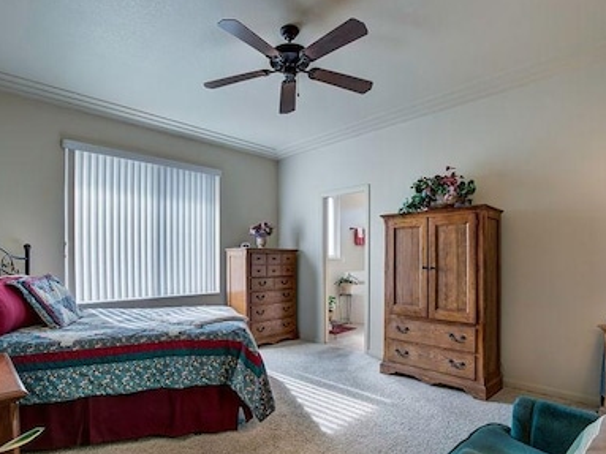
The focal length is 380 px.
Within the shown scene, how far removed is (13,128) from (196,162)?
2.00 meters

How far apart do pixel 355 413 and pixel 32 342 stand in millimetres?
2369

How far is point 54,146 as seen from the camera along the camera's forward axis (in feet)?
12.8

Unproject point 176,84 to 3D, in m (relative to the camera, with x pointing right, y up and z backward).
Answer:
(-1.21, 1.32, -3.66)

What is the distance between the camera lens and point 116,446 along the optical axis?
7.94 ft

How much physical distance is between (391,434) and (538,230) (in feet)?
7.38

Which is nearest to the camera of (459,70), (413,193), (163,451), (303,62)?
(163,451)

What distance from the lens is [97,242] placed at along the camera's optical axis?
4.14 meters

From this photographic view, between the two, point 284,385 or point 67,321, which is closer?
point 67,321

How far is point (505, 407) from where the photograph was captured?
122 inches

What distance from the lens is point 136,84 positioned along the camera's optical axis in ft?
12.0

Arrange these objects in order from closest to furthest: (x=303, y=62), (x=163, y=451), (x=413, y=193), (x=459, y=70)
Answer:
(x=163, y=451)
(x=303, y=62)
(x=459, y=70)
(x=413, y=193)

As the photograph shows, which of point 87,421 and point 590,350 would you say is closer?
point 87,421

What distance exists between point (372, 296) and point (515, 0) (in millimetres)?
3190

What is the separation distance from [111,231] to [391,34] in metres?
3.48

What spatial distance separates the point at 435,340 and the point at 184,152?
3.78 metres

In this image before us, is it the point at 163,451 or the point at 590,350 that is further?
the point at 590,350

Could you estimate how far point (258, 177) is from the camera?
19.3 feet

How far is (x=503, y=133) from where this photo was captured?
3748mm

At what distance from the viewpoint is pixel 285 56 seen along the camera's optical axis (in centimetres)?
277

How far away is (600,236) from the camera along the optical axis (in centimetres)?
315

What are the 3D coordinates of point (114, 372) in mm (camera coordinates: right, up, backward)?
(-1289, -1002, -2492)

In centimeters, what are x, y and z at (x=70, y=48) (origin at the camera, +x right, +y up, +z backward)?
(-183, 138, -303)
